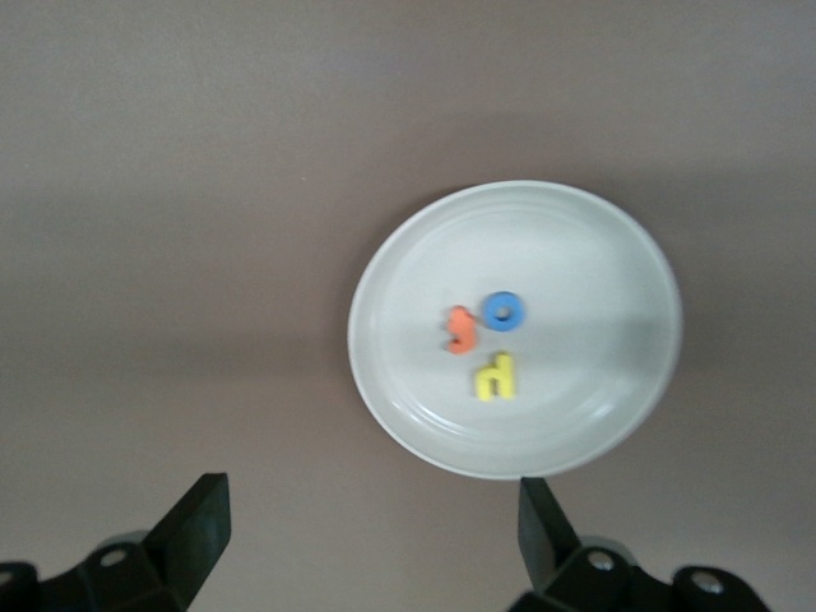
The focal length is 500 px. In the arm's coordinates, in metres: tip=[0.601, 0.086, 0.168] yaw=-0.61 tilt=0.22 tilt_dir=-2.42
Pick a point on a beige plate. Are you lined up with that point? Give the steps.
Beige plate: at (612, 255)
Going straight down, the gripper lands at: (404, 321)
Error right in the image ≈ 0.123 m
Error up in the image ≈ 0.043 m
Image right, in the arm's axes = (cos(yaw), sin(yaw)) = (cos(-0.61), sin(-0.61)) = (0.820, -0.573)
Image up, in the arm's axes = (-sin(yaw), cos(yaw)) = (0.573, 0.820)
Move = error right * image right + error up * image up = 0.123 * (0.820, -0.573) + 0.043 * (0.573, 0.820) = (0.125, -0.035) m
Goal = tip + move = (0.601, 0.086) + (0.125, -0.035) = (0.726, 0.051) m
Distance to move = sqrt(0.125^2 + (-0.035)^2) = 0.130 m
Lined up (within 0.02 m)? 0.130 >= 0.02, so no
